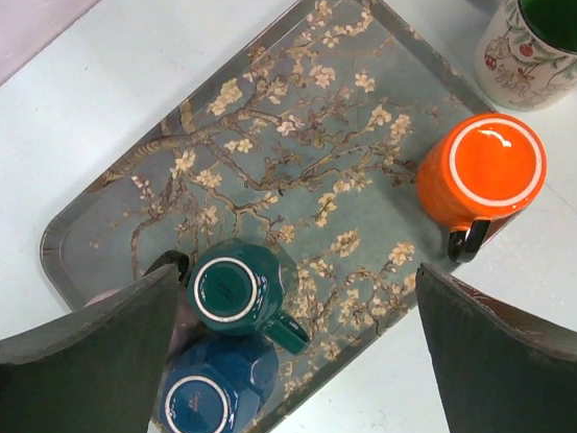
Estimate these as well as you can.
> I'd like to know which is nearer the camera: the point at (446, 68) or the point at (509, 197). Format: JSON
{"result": "point at (509, 197)"}
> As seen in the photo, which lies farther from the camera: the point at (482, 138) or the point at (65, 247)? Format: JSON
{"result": "point at (65, 247)"}
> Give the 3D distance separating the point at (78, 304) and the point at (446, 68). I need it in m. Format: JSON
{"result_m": 0.447}
